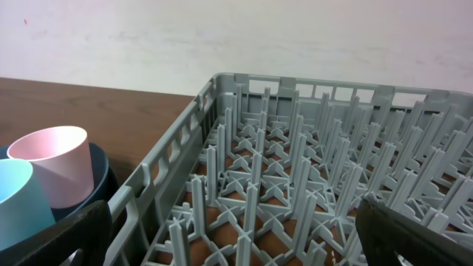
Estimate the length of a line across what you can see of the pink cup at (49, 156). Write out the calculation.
True span ≈ 9.6 cm
Endpoints: (44, 128), (59, 207)
Apparent span = sqrt((59 - 44)^2 + (207 - 128)^2) = 80 px
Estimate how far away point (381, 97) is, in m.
0.456
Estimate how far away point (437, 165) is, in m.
0.302
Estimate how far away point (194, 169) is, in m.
0.371
